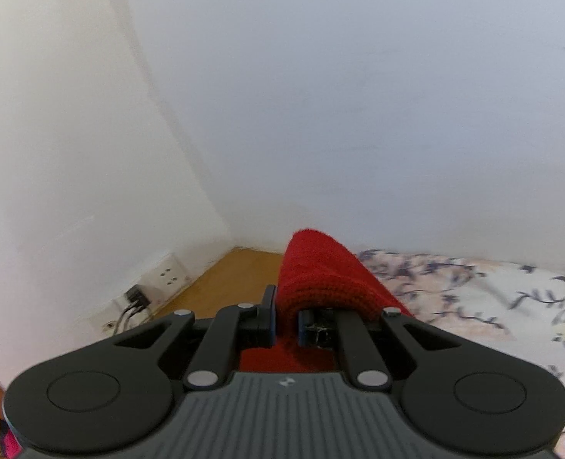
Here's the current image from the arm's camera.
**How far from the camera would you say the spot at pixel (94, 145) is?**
I'd say 20.6 inches.

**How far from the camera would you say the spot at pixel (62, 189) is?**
I'd say 19.1 inches.

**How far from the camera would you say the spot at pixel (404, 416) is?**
I'd say 1.7 inches.

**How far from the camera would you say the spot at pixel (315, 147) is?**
I'd say 14.3 inches.

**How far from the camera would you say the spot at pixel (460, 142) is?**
I'd say 8.9 inches.

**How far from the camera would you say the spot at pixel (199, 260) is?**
I'd say 27.5 inches.

